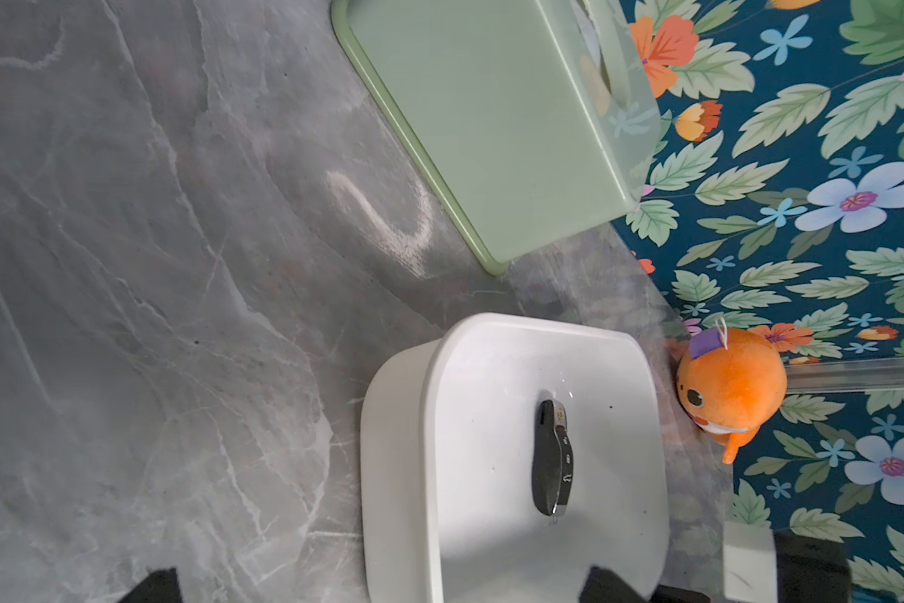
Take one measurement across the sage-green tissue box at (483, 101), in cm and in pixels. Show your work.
Real span: about 15.0 cm
Edge pixels: (402, 140), (629, 32)
Span in pixels = sqrt((629 - 402)^2 + (140 - 32)^2) = 251 px
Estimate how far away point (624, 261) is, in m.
0.471
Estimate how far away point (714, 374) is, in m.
0.467
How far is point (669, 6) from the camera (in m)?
0.315
